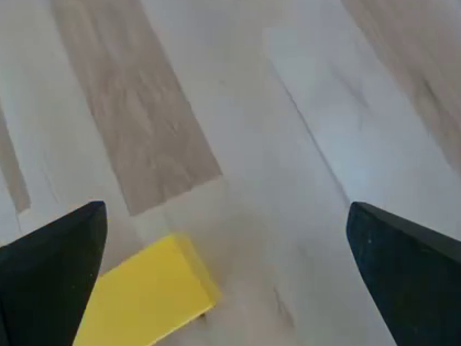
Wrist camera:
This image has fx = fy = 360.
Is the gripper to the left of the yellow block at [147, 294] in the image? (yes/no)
no
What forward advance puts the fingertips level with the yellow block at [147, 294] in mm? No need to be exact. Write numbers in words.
nineteen millimetres
